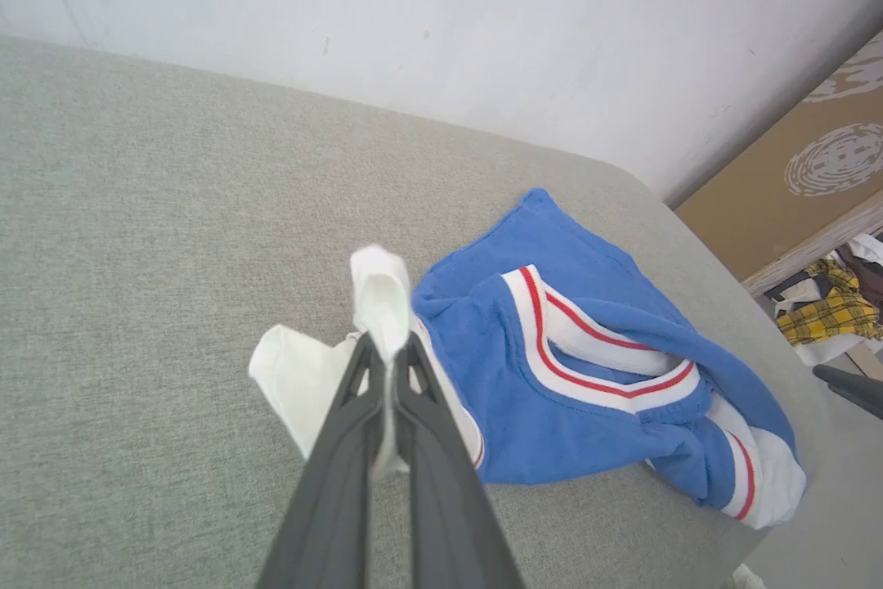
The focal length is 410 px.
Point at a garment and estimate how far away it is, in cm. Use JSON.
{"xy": [596, 387], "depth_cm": 24.0}
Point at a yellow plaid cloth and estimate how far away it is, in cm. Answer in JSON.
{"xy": [843, 313], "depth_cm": 109.9}
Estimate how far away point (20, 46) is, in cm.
27.6
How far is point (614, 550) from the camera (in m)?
0.222
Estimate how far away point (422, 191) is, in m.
0.326
